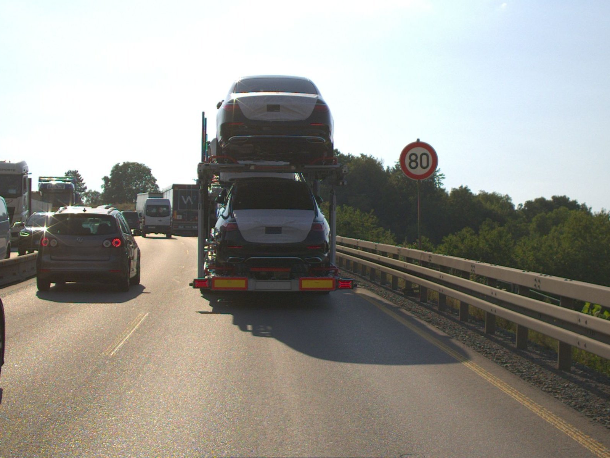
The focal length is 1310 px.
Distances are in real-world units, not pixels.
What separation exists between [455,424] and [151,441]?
2.34 metres

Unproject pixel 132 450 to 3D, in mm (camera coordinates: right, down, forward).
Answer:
(-1106, 1412, 8364)

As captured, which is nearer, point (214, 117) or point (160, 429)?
point (160, 429)

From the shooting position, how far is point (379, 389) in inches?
451

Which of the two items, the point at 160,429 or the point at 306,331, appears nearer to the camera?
the point at 160,429

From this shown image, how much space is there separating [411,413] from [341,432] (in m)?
0.97

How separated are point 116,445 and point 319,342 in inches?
284

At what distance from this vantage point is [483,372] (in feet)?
42.0

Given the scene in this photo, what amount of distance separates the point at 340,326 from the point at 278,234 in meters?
2.90

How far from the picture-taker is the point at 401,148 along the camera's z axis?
2524 cm

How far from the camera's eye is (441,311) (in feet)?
68.4

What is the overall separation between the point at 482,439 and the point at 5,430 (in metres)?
3.27

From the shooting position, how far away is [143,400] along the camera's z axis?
10474 mm

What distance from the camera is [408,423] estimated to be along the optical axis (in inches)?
382

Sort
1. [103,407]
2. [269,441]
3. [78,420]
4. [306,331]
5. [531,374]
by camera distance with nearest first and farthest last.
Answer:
[269,441] < [78,420] < [103,407] < [531,374] < [306,331]

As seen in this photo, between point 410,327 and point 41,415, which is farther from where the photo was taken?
point 410,327

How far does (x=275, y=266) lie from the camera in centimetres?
2168

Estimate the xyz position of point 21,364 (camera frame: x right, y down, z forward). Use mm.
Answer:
(-2794, 1322, 12833)

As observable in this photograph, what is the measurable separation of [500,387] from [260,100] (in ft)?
30.4

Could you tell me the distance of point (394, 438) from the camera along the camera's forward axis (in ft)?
29.5

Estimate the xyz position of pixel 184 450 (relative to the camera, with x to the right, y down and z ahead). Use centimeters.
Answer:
(-79, 145, 861)

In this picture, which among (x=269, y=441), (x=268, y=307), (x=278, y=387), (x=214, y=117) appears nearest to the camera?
(x=269, y=441)

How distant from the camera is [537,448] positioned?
28.1ft
